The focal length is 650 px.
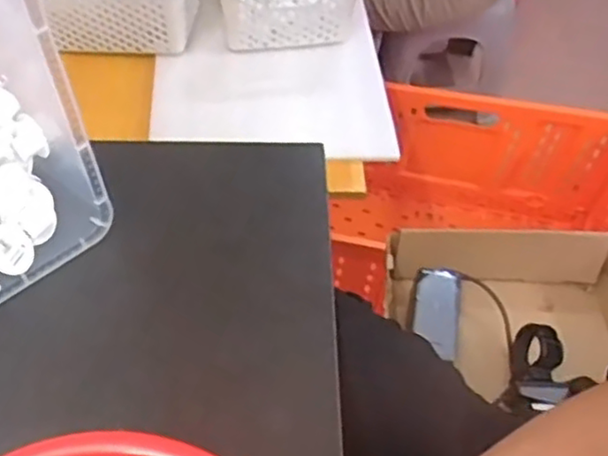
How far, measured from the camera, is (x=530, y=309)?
89.1 centimetres

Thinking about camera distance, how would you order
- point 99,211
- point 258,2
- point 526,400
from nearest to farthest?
1. point 99,211
2. point 526,400
3. point 258,2

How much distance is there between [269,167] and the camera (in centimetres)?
48.9

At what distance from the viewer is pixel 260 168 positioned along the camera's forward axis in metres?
0.488

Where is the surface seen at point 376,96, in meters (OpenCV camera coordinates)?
(0.090, -0.174, 0.905)

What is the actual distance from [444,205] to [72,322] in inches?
46.25

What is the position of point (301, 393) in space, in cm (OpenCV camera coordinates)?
(-0.3, 9.3, 36.8)

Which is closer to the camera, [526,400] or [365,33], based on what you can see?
[526,400]

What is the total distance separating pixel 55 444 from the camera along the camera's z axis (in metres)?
0.315

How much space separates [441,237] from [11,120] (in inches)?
23.76

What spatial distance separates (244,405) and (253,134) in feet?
1.880

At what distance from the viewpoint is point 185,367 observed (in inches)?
15.16

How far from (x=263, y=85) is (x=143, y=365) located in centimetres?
61.3

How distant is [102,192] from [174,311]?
91mm

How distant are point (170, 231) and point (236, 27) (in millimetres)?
566

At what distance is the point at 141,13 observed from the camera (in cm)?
89.6

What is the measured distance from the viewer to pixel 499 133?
132.3 cm

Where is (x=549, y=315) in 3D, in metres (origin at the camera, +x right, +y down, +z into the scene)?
(0.299, 0.111, 0.885)

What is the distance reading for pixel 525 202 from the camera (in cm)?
141.9

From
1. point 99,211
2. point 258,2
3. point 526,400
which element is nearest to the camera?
point 99,211

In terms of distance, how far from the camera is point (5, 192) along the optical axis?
0.401 metres
